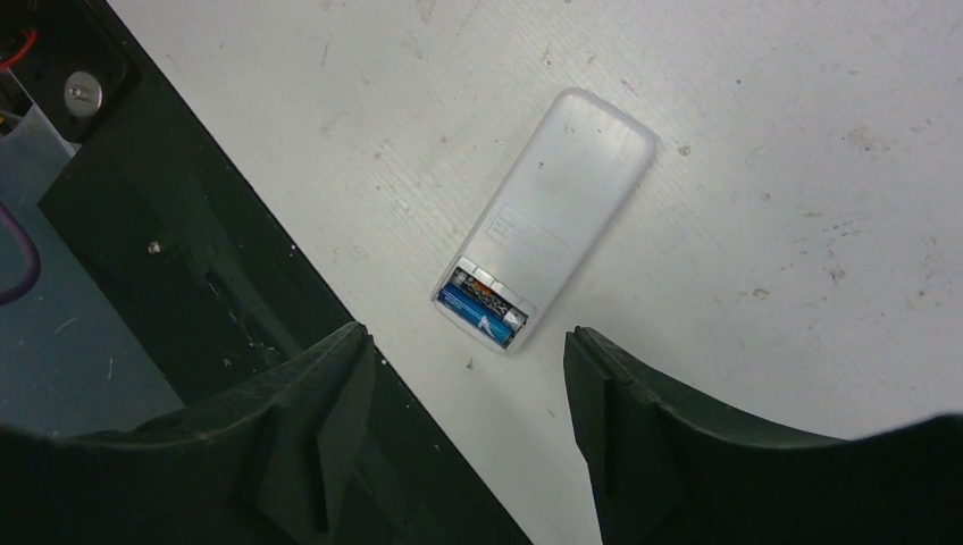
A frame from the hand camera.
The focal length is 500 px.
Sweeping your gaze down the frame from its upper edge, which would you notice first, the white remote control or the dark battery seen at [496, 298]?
The white remote control.

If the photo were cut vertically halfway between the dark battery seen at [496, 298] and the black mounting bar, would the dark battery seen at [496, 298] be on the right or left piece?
Right.

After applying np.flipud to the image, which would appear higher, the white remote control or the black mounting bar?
The black mounting bar.

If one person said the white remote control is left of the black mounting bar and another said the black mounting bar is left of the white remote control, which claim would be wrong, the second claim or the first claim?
The first claim.

